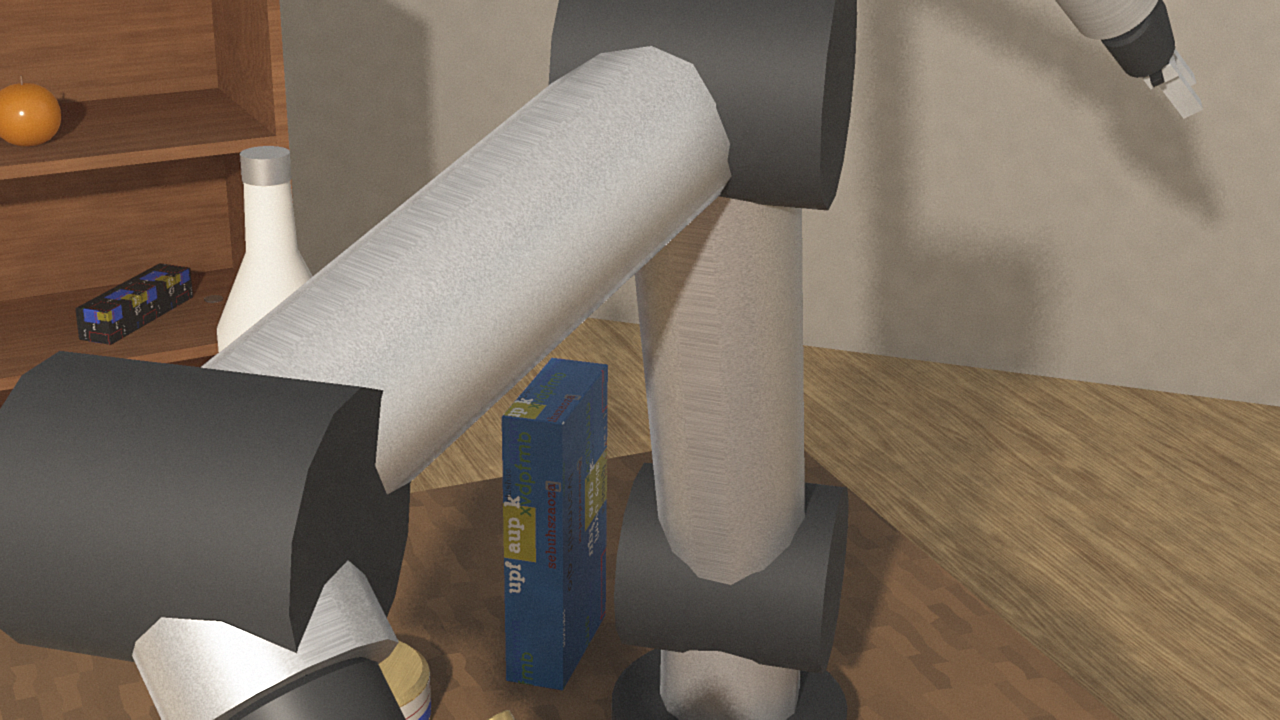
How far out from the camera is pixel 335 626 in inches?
21.47

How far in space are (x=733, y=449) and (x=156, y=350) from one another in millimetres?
1341

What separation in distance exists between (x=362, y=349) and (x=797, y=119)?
20.2cm

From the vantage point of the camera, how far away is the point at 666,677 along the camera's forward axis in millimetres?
959

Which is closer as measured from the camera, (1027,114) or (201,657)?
(201,657)

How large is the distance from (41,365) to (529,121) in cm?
20.3

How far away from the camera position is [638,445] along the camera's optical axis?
2965mm

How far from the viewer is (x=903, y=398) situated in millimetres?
3171

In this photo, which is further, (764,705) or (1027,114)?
(1027,114)

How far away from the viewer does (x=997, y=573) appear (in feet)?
8.434

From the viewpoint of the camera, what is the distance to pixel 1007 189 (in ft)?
10.394

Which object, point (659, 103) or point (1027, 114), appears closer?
point (659, 103)

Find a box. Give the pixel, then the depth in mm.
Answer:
(554, 520), 997 mm

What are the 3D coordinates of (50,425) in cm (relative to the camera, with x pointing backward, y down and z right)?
(-55.0, 2.1, -19.1)

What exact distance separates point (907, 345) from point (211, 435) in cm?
287.9

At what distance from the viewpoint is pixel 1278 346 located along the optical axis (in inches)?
123.00

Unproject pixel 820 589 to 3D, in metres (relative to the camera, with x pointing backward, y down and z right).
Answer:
(-0.884, 0.120, 0.094)

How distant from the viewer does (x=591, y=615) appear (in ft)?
3.566
